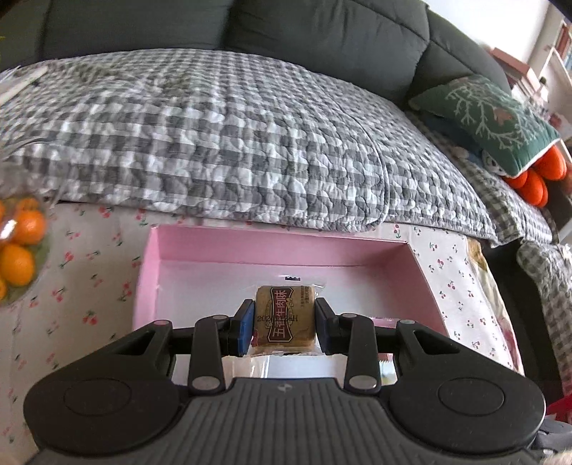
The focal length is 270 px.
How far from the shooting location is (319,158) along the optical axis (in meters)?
0.288

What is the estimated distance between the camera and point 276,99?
0.343 m

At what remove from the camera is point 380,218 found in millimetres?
305

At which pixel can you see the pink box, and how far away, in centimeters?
[286,246], 23.2 centimeters

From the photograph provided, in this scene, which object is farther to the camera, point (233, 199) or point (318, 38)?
point (318, 38)

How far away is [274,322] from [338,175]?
0.683ft

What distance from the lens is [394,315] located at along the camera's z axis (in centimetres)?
25.2

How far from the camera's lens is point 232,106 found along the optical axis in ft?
0.920

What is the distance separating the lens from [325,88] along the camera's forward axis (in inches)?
20.80

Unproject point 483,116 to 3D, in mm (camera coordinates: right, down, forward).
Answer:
(517, -326, 482)

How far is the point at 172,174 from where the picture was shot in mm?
233

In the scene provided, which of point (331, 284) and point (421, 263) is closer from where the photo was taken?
point (331, 284)

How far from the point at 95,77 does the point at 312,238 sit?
0.454 metres

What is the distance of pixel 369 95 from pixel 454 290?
1.772 ft

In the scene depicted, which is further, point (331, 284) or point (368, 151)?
point (368, 151)

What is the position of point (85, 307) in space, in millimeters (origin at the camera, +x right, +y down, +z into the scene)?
(-166, 54, 174)

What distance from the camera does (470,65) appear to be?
2.043 feet

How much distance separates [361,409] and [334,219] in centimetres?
25.0
